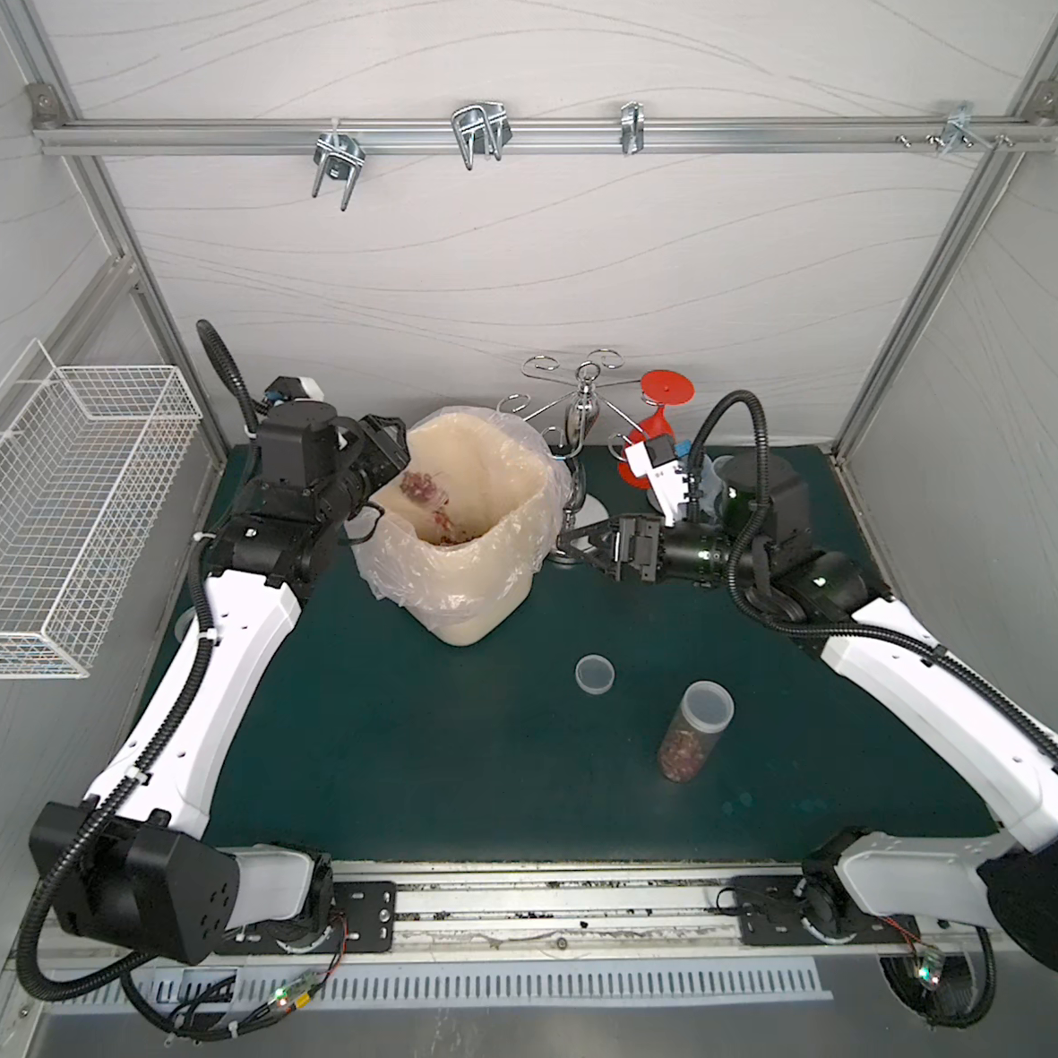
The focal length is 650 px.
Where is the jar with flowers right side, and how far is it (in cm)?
(707, 707), 74.1 cm
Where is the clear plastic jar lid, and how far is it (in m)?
(594, 675), 0.947 m
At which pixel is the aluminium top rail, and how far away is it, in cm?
(465, 138), 77.7 cm
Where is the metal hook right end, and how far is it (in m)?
(959, 121), 0.780 m
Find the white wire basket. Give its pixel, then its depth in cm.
(21, 552), 69.9 cm
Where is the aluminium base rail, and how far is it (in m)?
(730, 911), 0.751 m
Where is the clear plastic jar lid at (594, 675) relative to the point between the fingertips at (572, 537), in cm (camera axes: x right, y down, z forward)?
5.5, 20.9, 24.8
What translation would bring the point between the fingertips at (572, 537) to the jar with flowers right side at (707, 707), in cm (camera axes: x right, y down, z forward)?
15.6, 19.3, 4.2
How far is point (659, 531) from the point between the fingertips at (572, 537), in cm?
10.7
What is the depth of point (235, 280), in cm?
100.0
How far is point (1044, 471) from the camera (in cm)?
81.9
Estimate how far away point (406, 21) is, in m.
0.749
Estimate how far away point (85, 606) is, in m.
0.600
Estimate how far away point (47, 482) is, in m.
0.755
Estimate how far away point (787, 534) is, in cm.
55.8
